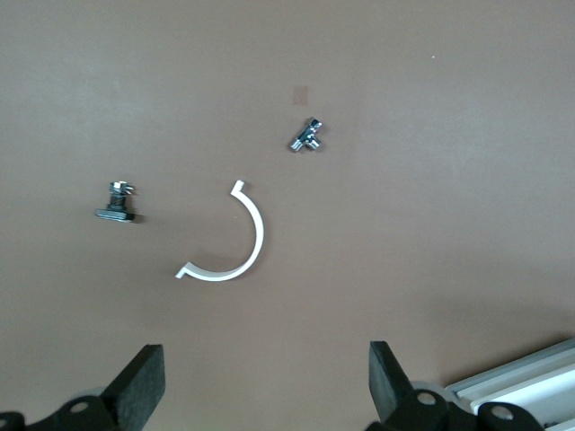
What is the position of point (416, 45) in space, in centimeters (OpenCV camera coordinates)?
(19.6, -27.1, 53.8)

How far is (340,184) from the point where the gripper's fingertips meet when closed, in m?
0.436

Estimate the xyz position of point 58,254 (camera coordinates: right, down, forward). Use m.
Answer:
(-0.404, 0.061, 0.603)

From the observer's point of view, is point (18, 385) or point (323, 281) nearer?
point (323, 281)

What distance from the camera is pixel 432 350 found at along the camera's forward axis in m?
0.609

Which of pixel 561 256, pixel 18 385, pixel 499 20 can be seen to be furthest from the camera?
pixel 18 385

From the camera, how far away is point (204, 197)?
582 mm

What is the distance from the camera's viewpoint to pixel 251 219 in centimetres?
58.5

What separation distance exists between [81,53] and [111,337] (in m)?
0.484

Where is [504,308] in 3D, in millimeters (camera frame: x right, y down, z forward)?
(368, 153, 594)

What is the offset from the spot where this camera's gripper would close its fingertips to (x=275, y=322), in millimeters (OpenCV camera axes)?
(-16, 119, 446)

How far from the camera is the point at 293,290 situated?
1.972ft

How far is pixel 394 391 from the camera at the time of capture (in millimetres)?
114

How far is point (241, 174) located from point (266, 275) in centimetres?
17.6

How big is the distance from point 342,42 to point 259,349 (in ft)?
1.746

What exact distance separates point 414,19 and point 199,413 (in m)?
0.766

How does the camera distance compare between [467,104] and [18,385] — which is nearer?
[467,104]

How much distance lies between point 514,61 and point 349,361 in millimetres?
561

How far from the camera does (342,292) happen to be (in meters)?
0.599

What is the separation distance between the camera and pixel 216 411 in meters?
0.637

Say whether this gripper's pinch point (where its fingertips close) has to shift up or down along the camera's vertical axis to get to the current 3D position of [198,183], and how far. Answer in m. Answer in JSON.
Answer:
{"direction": "up", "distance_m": 0.122}

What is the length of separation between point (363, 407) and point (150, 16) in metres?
0.754

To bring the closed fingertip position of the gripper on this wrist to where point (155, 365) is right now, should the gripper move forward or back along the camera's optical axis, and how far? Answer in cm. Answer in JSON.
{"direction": "back", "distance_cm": 2.2}

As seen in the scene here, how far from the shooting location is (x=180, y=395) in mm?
634

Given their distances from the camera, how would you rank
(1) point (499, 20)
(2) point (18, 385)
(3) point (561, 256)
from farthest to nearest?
(2) point (18, 385) > (3) point (561, 256) > (1) point (499, 20)

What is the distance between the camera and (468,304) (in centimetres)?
59.5

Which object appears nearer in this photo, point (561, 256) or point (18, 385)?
point (561, 256)
